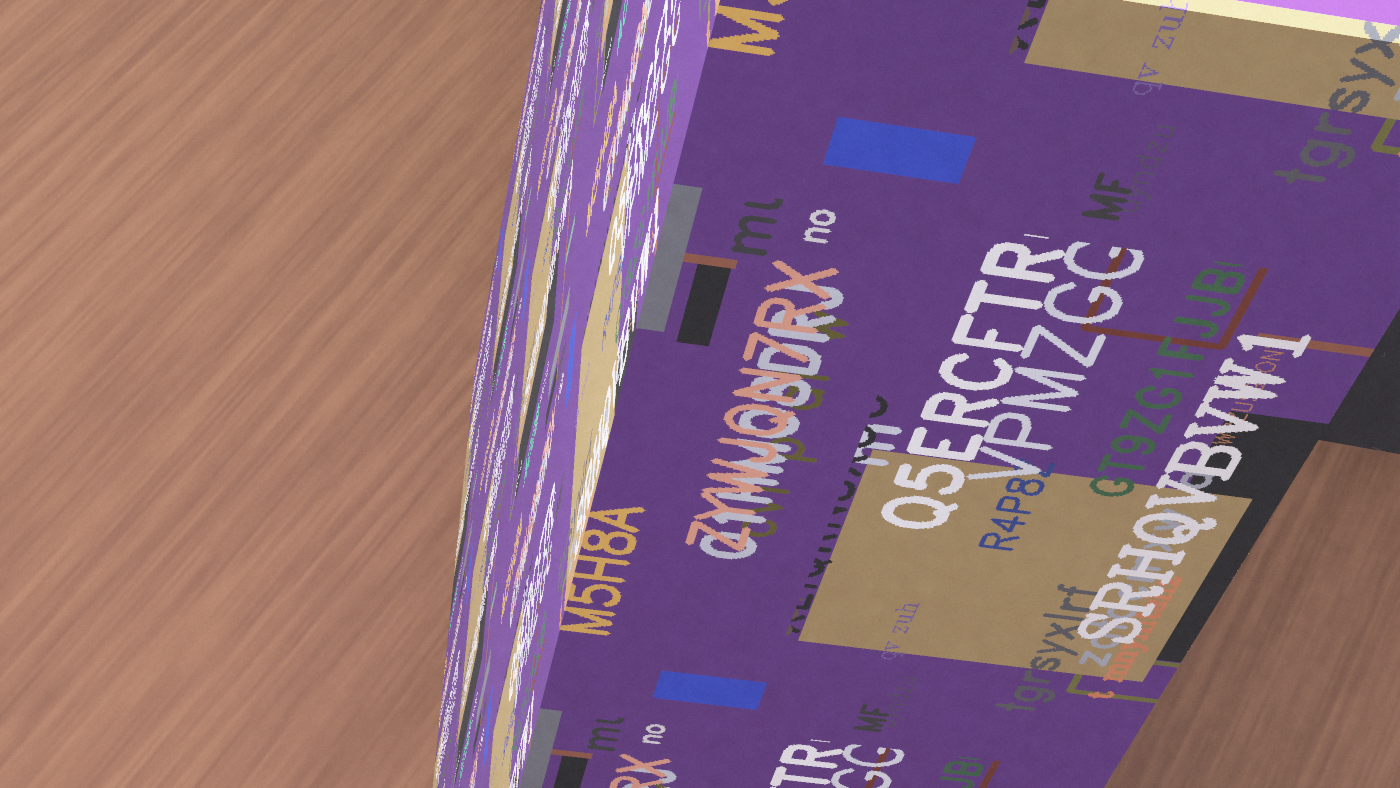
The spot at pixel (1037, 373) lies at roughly 0.194m from the camera.
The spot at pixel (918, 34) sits 0.167m from the camera.
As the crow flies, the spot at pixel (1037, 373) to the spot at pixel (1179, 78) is 0.032m.
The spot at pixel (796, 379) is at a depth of 0.196m.
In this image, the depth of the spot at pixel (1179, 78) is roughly 0.170m.
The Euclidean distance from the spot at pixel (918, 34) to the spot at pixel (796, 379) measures 0.037m.
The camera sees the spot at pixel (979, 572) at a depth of 0.216m.
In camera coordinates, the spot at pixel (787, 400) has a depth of 0.198m.
